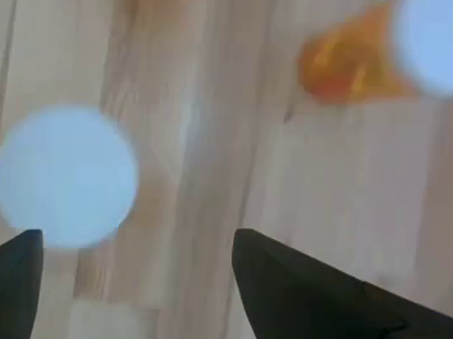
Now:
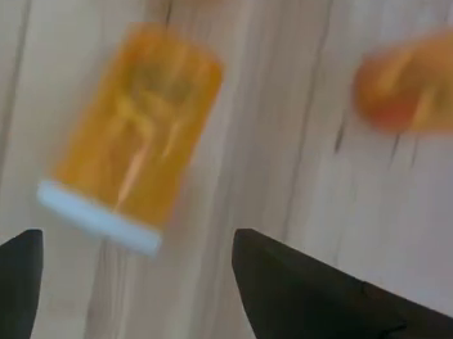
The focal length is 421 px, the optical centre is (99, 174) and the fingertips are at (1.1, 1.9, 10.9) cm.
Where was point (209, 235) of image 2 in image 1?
[179, 203]
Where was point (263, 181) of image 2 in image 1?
[224, 155]
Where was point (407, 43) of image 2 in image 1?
[339, 24]
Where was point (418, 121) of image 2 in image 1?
[355, 92]
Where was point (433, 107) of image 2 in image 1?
[366, 79]
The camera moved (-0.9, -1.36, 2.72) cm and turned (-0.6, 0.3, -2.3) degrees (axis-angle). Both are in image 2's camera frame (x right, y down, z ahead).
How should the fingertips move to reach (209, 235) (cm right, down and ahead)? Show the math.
In image 1: (179, 203)
Lens distortion: small
With the camera's turn undone = (179, 203) rotated by (0.6, -0.3, 2.3) degrees = (176, 202)
Parallax in x = 176 - 209 = -33 px
Pixels from centre = 176 - 99 = 77 px
Depth = (focal length · move right - pixels from centre · move ahead) / parallax = (421 · (-0.9) - 77 · 2.72) / (-33) = (-378.9 - 209.44) / (-33) = -588.34 / (-33) = 17.8 cm
Right of the camera = (x - centre x) · depth / focal length = (209 - 99) · 17.8 / 421 = 4.7 cm
Down from the camera = (y - centre y) · depth / focal length = (235 - 174) · 17.8 / 421 = 2.6 cm
Offset = (right, down, depth) - fingertips = (4.7, 2.6, 17.8) - (1.1, 1.9, 10.9) = (3.6, 0.7, 6.9) cm
Between the fingers? no
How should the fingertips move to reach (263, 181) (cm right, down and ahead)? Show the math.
In image 1: (224, 155)
Lens distortion: small
With the camera's turn undone = (224, 155) rotated by (0.6, -0.3, 2.3) degrees = (222, 156)
Parallax in x = 222 - 263 = -41 px
Pixels from centre = 222 - 99 = 123 px
Depth = (focal length · move right - pixels from centre · move ahead) / parallax = (421 · (-0.9) - 123 · 2.72) / (-41) = (-378.9 - 334.56) / (-41) = -713.46 / (-41) = 17.4 cm
Right of the camera = (x - centre x) · depth / focal length = (263 - 99) · 17.4 / 421 = 6.8 cm
Down from the camera = (y - centre y) · depth / focal length = (181 - 174) · 17.4 / 421 = 0.3 cm
Offset = (right, down, depth) - fingertips = (6.8, 0.3, 17.4) - (1.1, 1.9, 10.9) = (5.7, -1.6, 6.5) cm
Between the fingers? no
